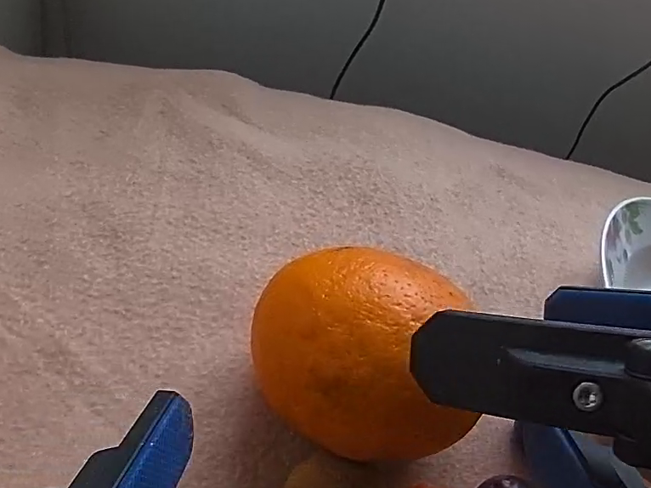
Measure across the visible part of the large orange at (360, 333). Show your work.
Actual size ≈ 5.7 cm
Opposite edges: (355, 248), (369, 460)
Size in pixels = sqrt((369 - 355)^2 + (460 - 248)^2) = 212 px
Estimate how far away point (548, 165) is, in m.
0.314
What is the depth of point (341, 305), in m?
0.127
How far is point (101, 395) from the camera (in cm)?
14.4
